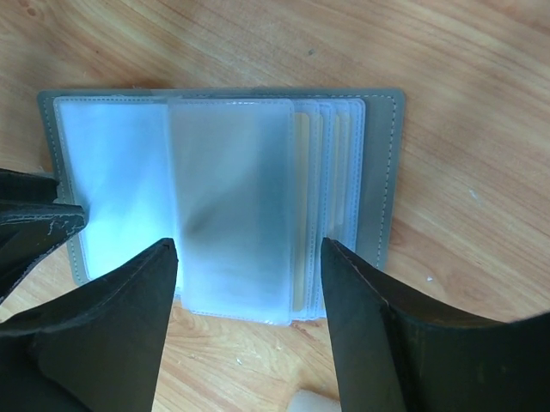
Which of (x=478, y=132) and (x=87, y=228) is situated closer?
(x=478, y=132)

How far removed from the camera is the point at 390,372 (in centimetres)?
7.4

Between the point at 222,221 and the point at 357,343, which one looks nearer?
the point at 357,343

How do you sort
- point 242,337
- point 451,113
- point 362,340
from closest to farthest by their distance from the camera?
point 362,340, point 451,113, point 242,337

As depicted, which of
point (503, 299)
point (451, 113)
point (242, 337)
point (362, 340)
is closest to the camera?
point (362, 340)

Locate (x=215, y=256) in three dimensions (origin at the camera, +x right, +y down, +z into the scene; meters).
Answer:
(-0.026, 0.022, 0.157)

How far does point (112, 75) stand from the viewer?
158 mm

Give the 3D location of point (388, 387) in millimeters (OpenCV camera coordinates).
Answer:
(22, 36, 74)

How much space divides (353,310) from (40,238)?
0.134 metres

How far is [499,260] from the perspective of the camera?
0.511 ft

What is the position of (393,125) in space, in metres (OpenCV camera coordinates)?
(0.045, -0.031, 0.145)

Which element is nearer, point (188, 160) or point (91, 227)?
point (188, 160)

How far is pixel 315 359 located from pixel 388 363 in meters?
0.124

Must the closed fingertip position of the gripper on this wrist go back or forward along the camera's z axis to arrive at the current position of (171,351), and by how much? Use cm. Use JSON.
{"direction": "forward", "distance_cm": 5.7}

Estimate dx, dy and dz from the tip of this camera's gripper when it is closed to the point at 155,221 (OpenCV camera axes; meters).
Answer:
(-0.039, -0.010, 0.020)

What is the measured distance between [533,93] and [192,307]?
158 mm

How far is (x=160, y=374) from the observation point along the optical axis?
0.212 metres

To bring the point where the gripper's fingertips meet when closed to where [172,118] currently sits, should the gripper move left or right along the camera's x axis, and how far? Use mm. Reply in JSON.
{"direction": "left", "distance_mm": 23}

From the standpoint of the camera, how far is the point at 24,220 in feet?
0.451

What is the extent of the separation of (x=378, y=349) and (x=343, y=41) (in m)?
0.109

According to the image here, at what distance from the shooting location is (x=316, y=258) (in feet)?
0.513

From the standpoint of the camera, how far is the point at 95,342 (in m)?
0.070

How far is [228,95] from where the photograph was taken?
15.3cm

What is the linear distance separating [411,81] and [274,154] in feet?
0.187

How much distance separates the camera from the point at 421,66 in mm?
137

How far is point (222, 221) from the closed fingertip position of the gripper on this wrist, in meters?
0.012

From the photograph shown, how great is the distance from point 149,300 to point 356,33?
0.385ft
